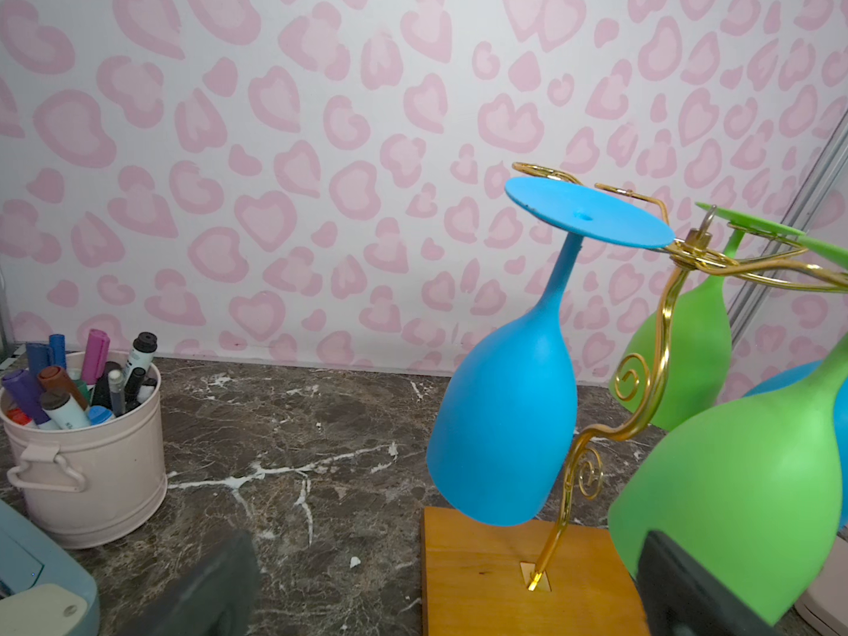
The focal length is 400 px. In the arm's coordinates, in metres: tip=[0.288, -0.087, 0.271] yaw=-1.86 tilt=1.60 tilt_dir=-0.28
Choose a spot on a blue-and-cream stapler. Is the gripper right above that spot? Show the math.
Blue-and-cream stapler: pixel (6, 605)
Where the gripper would land: below the picture
Offset right in the picture: about -0.215 m
Offset up in the picture: about 0.092 m
Picture right, in the arm's axes = (cos(yaw), sin(yaw)) = (cos(-1.86), sin(-1.86)) = (-0.285, -0.958)
Picture up, in the arm's axes = (-sin(yaw), cos(yaw)) = (0.958, -0.285)
Move = offset right * picture right + offset up * picture up = -0.215 * (-0.285, -0.958) + 0.092 * (0.958, -0.285) = (0.149, 0.180) m
Goal = tip + move = (0.288, -0.087) + (0.149, 0.180) = (0.437, 0.093) m
Length of the move = sqrt(0.149^2 + 0.180^2) = 0.234 m
Lined up (within 0.02 m)? 0.234 >= 0.02, so no
